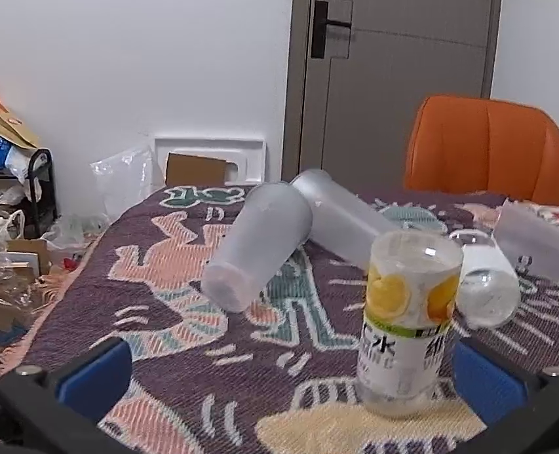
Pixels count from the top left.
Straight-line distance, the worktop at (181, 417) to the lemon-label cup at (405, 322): 160 mm.
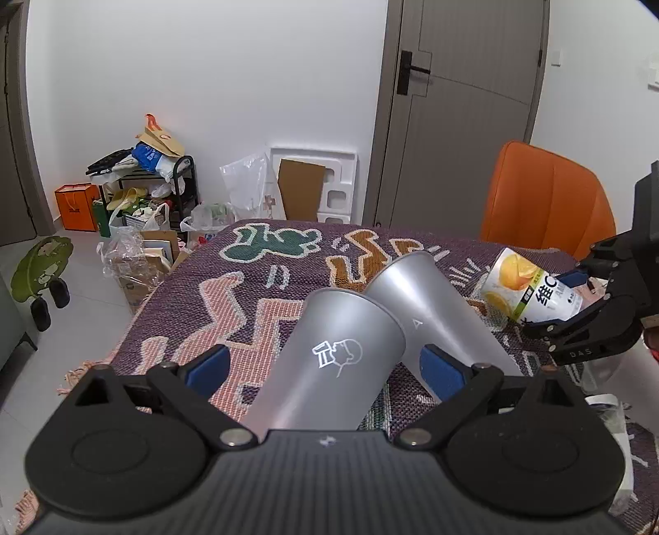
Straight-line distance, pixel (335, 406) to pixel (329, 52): 1493 mm.
